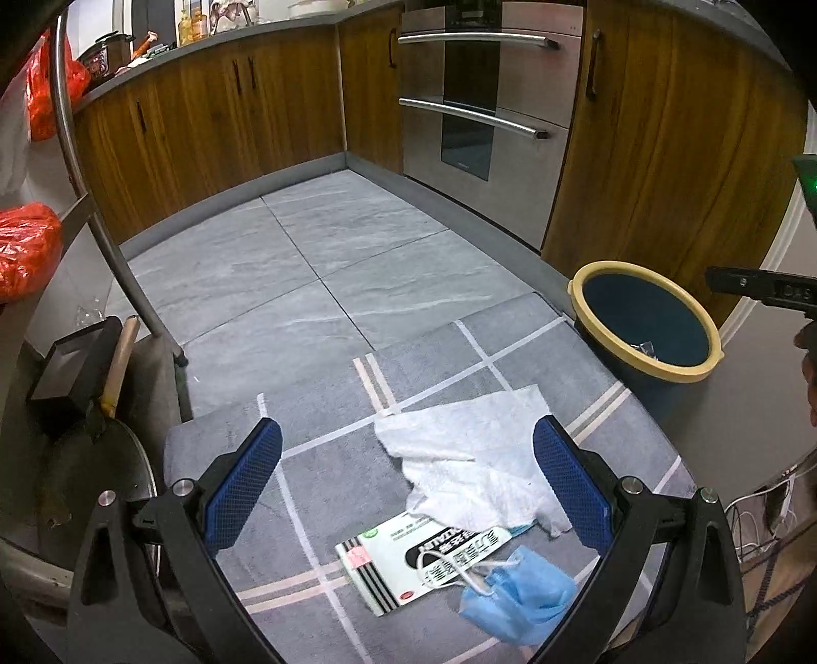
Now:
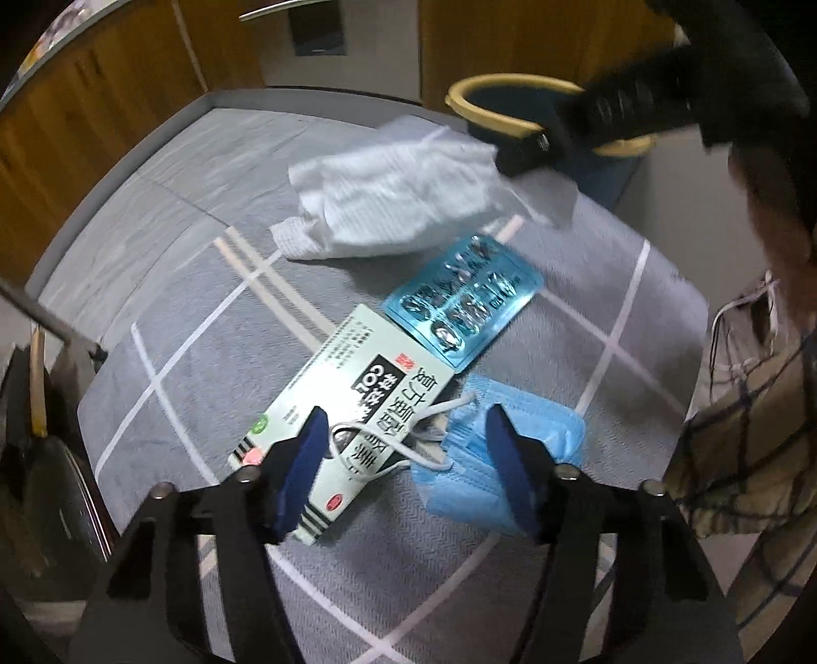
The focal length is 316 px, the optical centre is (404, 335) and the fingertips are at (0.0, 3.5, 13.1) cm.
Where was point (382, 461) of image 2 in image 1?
[447, 579]
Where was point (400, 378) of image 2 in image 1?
[476, 533]
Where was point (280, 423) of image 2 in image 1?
[387, 537]
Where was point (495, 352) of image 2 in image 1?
[539, 529]
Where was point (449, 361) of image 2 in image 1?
[510, 530]
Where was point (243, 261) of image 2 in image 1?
[378, 394]
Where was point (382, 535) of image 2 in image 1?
[425, 621]
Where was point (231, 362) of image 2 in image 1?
[351, 475]
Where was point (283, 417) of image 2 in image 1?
[390, 534]
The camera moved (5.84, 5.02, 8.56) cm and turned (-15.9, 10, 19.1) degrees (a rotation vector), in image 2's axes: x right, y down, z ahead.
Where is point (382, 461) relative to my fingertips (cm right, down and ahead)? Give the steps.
In image 1: (447, 579)
Lens distortion: too large to triangulate
Depth by eye ≈ 15.3 cm
Right of the camera ≈ -1.1 cm
Down from the camera ≈ 6.5 cm
Offset = (right, down, depth) - fingertips = (-1.1, 6.5, 15.3) - (0.0, 3.5, 13.1) = (-1.1, 3.0, 2.2) cm
Would the fingertips close on that exact spot? no
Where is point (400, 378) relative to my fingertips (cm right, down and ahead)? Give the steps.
In image 1: (476, 533)
Lens distortion: too large to triangulate
Depth by eye ≈ 17.1 cm
Right of the camera = (x - centre x) × depth / focal length = (400 - 404) × 17.1 / 316 = -0.2 cm
Down from the camera = (y - centre y) × depth / focal length = (378 - 335) × 17.1 / 316 = 2.3 cm
Offset = (right, down, depth) - fingertips = (-0.2, 2.3, 17.1) - (0.0, 3.5, 13.1) = (-0.2, -1.2, 4.0) cm
Would the fingertips close on that exact spot? no
